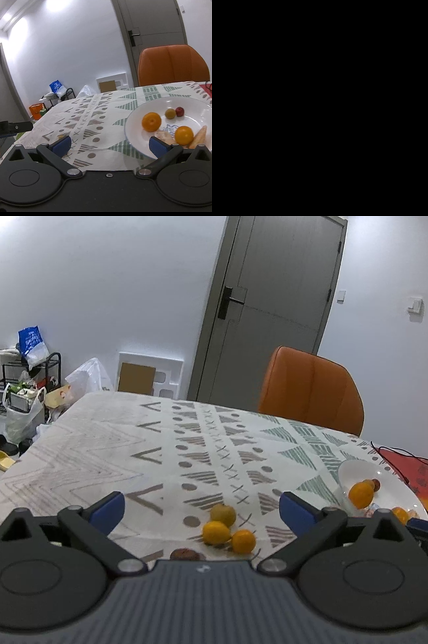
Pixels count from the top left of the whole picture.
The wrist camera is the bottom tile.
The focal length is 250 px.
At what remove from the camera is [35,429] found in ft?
4.301

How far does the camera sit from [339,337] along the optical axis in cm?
146.4

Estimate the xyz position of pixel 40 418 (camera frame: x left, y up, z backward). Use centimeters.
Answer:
(114.8, 8.6, -133.7)

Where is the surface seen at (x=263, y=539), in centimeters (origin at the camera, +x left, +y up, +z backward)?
(-5.6, -12.1, -25.0)

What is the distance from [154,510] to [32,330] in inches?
70.98

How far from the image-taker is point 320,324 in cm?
163.0

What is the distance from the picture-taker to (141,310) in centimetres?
147.3

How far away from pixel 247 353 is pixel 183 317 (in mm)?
522

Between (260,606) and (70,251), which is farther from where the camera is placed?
(70,251)

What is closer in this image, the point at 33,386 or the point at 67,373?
the point at 33,386

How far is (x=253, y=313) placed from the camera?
1.569 meters

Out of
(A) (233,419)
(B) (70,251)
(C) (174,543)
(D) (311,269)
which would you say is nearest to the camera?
(C) (174,543)

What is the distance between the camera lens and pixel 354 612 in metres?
0.037

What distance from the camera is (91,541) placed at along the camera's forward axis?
0.066m

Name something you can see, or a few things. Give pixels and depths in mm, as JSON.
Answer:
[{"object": "patterned tablecloth", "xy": [139, 453], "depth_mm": 331}]

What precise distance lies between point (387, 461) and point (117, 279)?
1754 millimetres

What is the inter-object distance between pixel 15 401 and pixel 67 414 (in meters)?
1.334

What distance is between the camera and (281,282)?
1469 mm
